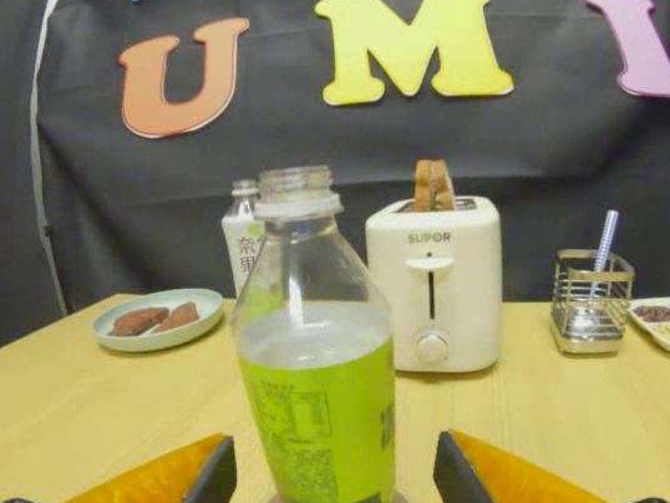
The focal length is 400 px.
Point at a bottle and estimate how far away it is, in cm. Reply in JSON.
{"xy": [310, 320], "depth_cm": 14.2}
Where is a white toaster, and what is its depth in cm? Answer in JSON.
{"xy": [432, 248], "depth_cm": 36.3}
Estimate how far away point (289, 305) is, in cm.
14.4
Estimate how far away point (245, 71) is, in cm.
64.7
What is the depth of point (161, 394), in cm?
39.2
